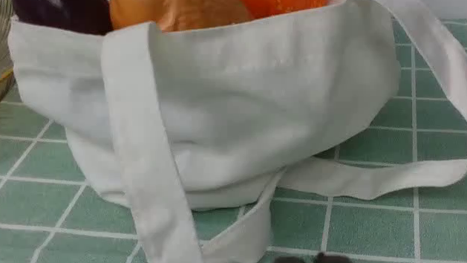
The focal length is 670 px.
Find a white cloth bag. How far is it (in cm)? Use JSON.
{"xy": [200, 113], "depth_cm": 30.9}
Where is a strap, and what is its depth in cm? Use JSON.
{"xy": [319, 176], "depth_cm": 38.9}
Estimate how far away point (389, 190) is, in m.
0.377
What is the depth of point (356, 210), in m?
0.371
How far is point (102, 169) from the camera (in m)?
0.359
